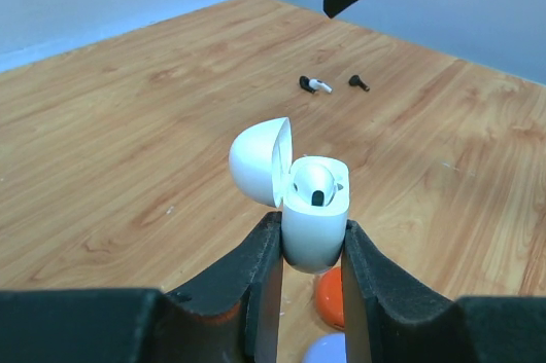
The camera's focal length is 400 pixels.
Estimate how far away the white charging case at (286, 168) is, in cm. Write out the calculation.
Real size: about 4.7 cm
Endpoints: (257, 124), (340, 249)
Size in the image = sqrt((340 - 257)^2 + (249 - 124)^2) = 150 px
Depth = focal length * real size / size in the image = 400 * 4.7 / 150 = 12.5 cm
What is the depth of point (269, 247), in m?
0.110
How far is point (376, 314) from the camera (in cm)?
6.6
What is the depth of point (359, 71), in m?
0.596
